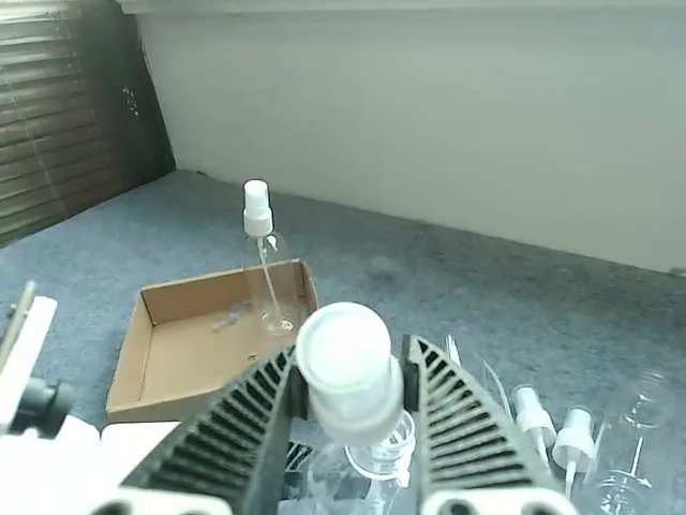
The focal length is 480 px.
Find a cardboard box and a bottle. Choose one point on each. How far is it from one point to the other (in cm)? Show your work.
Cardboard box: pixel (177, 359), depth ≈ 41.8 cm
Bottle: pixel (272, 287), depth ≈ 41.1 cm
Offset in the image plane ≈ 10.5 cm
Depth offset = 41.8 − 41.1 = 0.7 cm
Distance = √(offset in the image plane² + depth offset²) = √(10.5² + 0.7²) = 10.5 cm
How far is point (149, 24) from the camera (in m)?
0.67
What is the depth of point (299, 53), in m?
0.56
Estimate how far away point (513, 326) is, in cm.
42.2
